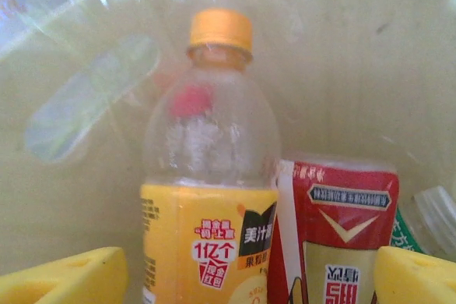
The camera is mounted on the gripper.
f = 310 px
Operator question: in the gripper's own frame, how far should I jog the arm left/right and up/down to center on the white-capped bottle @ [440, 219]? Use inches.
Right: 4.8 inches; down: 2.1 inches.
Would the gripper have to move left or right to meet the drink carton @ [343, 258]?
Right.
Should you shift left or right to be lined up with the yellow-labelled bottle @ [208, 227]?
Left.
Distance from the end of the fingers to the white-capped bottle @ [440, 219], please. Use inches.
Approx. 6.2 inches.
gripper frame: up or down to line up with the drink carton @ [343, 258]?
Down.
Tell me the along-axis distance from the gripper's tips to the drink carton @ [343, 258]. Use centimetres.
Approx. 3.1 centimetres.
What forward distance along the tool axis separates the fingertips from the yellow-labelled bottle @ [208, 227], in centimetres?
Approx. 2.0 centimetres.
